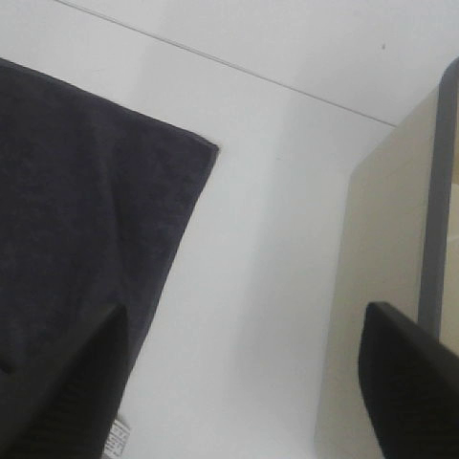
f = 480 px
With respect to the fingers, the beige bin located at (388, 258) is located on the right.
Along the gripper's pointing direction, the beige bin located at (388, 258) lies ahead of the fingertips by 23.0 centimeters.
